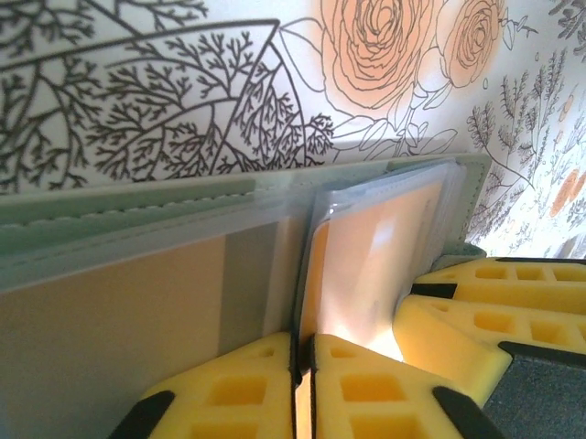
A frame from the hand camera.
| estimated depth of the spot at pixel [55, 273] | 5 cm |
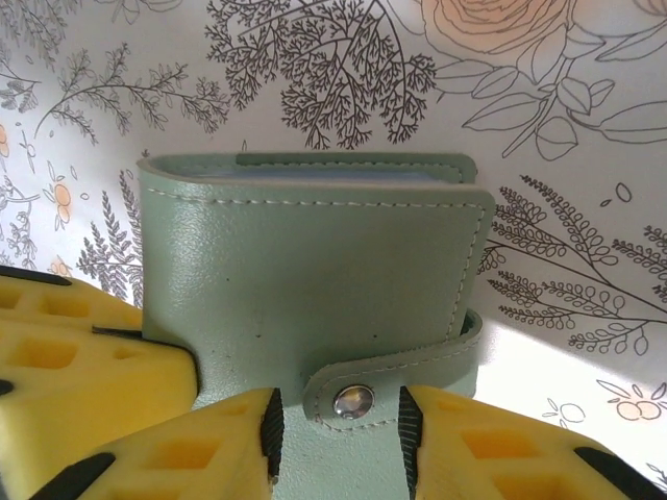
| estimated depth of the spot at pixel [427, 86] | 11 cm |
